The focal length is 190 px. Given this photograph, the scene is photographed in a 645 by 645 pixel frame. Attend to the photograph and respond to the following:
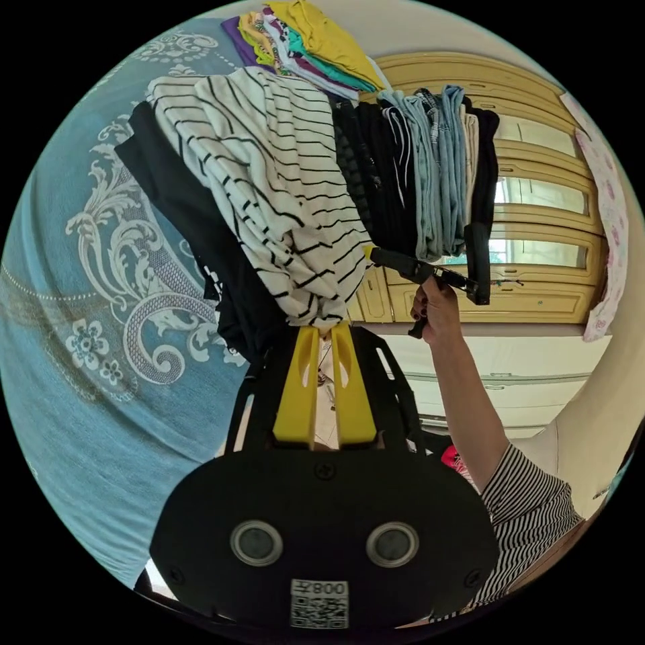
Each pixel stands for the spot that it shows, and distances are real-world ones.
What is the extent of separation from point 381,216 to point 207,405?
0.457 m

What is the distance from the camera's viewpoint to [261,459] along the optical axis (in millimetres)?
49

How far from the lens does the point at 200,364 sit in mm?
158

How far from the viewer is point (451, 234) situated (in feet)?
1.071

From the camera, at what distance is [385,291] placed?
153.0 cm

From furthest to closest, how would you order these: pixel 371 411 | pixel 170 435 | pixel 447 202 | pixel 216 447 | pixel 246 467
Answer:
pixel 447 202
pixel 216 447
pixel 170 435
pixel 371 411
pixel 246 467

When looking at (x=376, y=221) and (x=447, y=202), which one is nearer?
(x=447, y=202)

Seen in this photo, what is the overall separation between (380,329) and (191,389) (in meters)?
1.745

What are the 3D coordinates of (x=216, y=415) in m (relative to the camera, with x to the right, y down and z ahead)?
(-0.115, 0.091, 0.166)

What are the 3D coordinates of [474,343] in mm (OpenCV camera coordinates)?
(1274, 130, 1307)

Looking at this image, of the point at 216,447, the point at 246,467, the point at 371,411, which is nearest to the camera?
the point at 246,467

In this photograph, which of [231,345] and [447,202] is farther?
[447,202]

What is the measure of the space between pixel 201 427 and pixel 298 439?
0.516ft

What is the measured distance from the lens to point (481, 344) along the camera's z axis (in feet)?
4.165

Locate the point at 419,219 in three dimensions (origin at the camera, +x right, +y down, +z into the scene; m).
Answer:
(0.211, -0.244, 0.350)

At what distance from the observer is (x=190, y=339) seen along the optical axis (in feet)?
0.494

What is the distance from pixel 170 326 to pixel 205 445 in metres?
0.126

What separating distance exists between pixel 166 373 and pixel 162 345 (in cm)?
2.5

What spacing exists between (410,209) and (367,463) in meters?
0.467

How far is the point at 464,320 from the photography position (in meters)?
1.337

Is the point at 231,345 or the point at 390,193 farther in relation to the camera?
the point at 390,193

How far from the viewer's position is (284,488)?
4.1 centimetres

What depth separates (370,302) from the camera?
1683 millimetres
